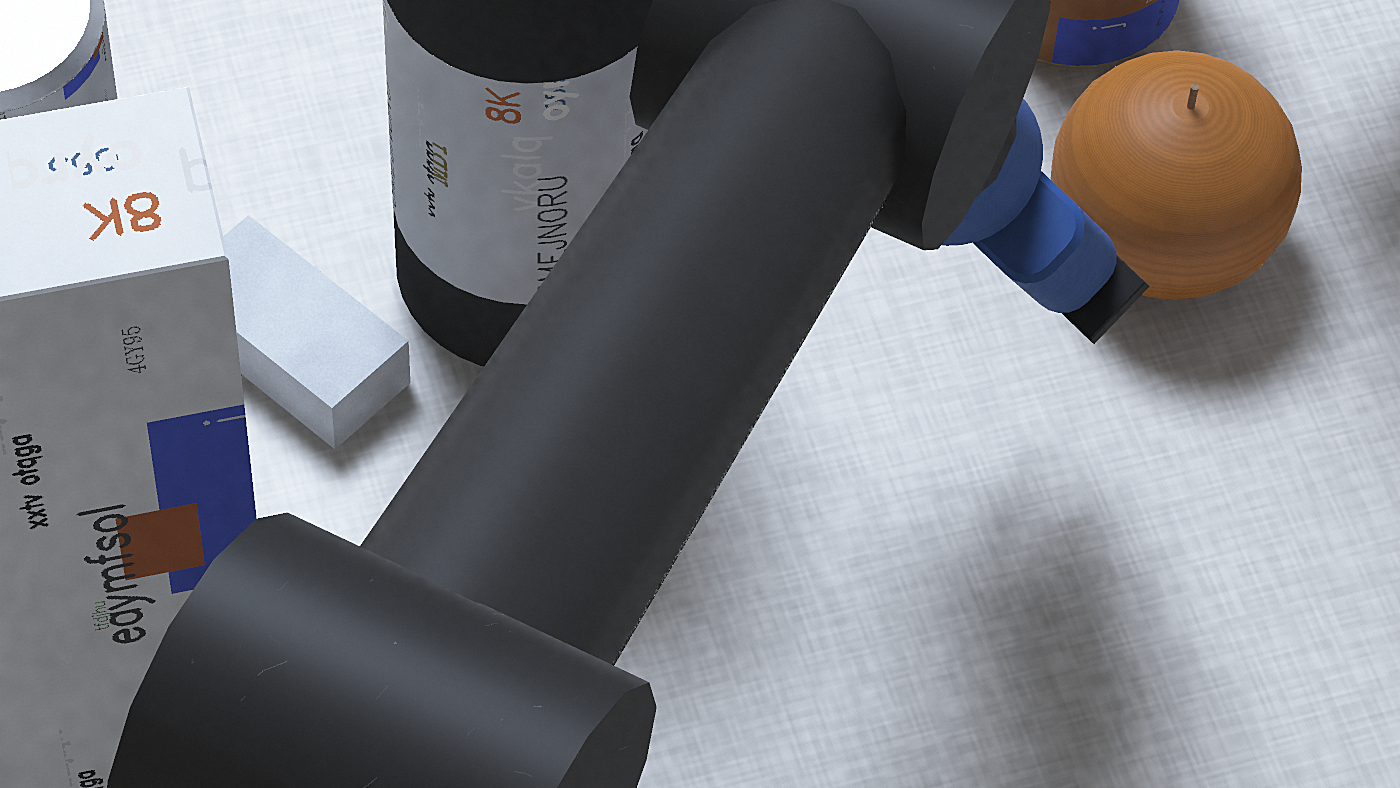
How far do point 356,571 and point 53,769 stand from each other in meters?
0.387

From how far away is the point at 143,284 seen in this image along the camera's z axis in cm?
101.2

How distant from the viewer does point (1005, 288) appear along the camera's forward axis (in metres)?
1.387

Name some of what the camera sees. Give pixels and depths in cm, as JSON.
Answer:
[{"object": "block", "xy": [310, 337], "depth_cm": 133.8}]

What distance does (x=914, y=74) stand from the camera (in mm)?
1047

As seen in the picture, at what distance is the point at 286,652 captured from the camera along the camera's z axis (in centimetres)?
81.8

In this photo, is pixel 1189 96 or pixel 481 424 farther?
pixel 1189 96

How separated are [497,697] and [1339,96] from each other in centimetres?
69.0

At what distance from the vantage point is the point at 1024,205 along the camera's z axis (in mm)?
1187

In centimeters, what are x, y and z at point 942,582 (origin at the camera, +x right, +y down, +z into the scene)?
(7.6, 5.9, 132.6)

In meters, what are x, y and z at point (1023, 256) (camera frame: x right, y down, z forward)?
(0.091, -0.039, 1.188)

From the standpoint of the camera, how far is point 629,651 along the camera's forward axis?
4.293 ft

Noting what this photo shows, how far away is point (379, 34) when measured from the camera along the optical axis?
1436 millimetres

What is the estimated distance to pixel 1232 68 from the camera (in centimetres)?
135.6

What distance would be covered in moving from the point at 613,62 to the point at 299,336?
0.163 metres

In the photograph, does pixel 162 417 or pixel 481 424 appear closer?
pixel 481 424

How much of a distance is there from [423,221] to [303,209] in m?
0.091

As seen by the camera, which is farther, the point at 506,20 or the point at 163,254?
the point at 506,20
